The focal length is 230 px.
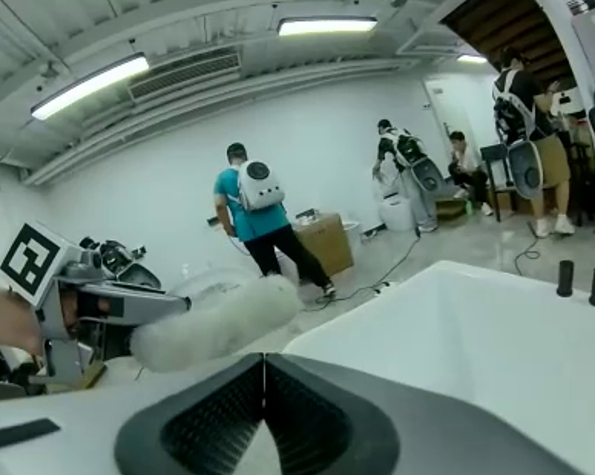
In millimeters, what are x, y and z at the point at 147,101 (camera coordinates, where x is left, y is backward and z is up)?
(1659, -2095, 1555)

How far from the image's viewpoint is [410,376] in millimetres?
759

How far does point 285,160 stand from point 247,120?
0.78 m

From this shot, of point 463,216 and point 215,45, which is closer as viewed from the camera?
point 215,45

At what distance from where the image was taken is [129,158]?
257.8 centimetres

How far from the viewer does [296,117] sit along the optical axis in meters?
3.17

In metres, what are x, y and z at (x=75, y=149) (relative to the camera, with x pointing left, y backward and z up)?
(2.639, -1.986, 1.082)

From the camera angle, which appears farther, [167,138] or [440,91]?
[440,91]

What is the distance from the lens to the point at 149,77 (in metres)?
1.79

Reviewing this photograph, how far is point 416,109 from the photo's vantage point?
3701 millimetres

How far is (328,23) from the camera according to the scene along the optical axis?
5.833ft

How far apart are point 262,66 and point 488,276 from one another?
334.2cm

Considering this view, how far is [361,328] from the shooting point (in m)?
0.78

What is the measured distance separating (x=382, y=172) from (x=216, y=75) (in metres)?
2.62

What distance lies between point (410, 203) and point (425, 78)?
284.0 cm

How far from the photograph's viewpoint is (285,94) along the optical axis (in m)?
3.10

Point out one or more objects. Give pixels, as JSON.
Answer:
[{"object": "tub", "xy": [516, 359]}, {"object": "cloth", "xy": [213, 316]}]

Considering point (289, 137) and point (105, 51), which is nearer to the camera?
point (105, 51)
